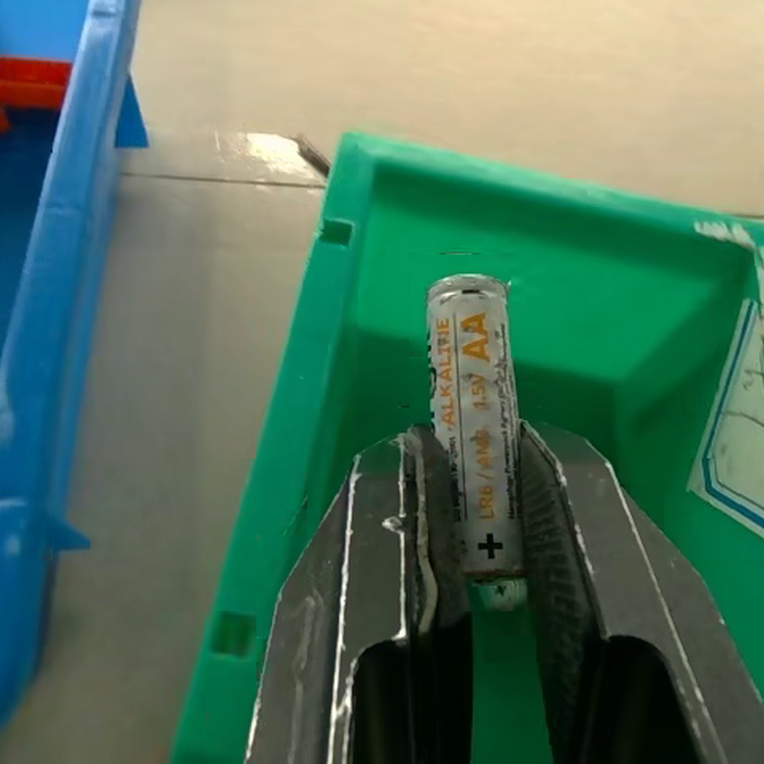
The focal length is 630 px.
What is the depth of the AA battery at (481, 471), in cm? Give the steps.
True size: about 5.2 cm
Edges: (461, 274), (495, 606)
Size in the image = sqrt((495 - 461)^2 + (606 - 274)^2) = 334 px
Depth = focal length * true size / size in the image = 630 * 5.2 / 334 = 9.8 cm
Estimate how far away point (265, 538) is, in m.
0.110
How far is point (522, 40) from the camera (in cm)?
32.8
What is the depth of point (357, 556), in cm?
6.3
